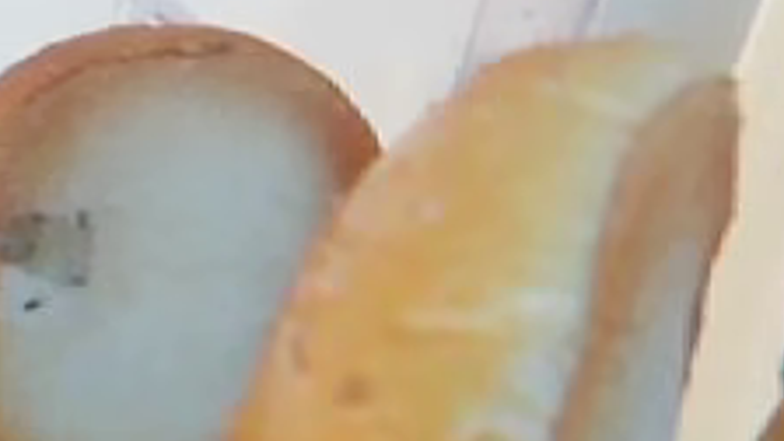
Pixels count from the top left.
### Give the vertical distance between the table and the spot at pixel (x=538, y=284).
13.4 cm

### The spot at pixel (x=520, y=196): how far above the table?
13.2 cm

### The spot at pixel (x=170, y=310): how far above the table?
5.7 cm

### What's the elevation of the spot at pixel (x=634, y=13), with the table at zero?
2.2 cm

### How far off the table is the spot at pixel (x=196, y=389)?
4.8 cm

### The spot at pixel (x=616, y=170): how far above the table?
12.4 cm

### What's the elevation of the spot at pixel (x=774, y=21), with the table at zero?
0.0 cm

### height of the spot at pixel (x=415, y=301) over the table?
14.0 cm

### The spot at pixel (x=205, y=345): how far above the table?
4.8 cm

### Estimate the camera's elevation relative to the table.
20.0 cm

